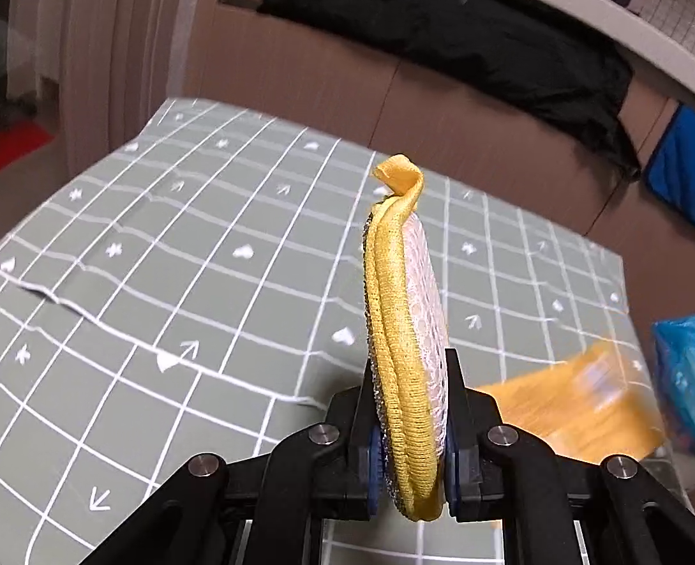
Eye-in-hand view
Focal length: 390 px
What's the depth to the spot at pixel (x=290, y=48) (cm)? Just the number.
64.4
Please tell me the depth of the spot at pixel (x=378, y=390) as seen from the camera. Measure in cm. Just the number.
8.1
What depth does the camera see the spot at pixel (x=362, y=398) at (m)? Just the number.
0.092
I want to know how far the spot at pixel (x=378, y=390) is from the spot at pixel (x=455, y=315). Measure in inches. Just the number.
9.2
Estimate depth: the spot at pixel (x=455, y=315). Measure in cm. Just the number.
30.0
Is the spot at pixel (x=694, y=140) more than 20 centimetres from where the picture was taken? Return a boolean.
True
